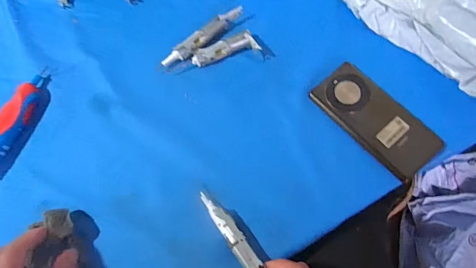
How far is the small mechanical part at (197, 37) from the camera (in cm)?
50.6
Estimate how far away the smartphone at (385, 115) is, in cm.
46.3
